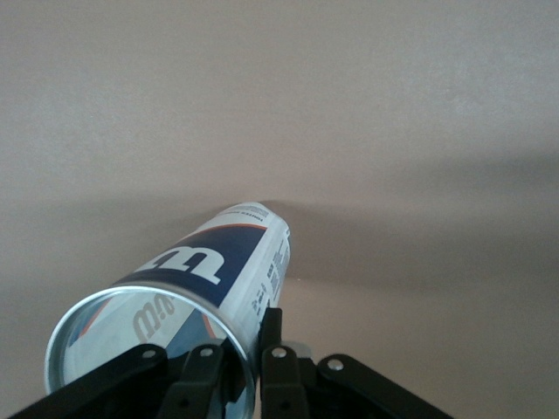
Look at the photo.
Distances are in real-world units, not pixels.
Query: Please determine how far apart pixel (x=280, y=271) and pixel (x=231, y=168) are. A rough figure will do. Tell me briefly.
Result: approx 14 centimeters
Query: Identify the one closer to the camera: pixel (x=242, y=381) or pixel (x=18, y=324). Tell me briefly.
Result: Looks like pixel (x=242, y=381).
Query: How far back from the lens is pixel (x=467, y=386)? A rough figure will do. Tell me briefly.
Result: Maybe 34 centimeters.
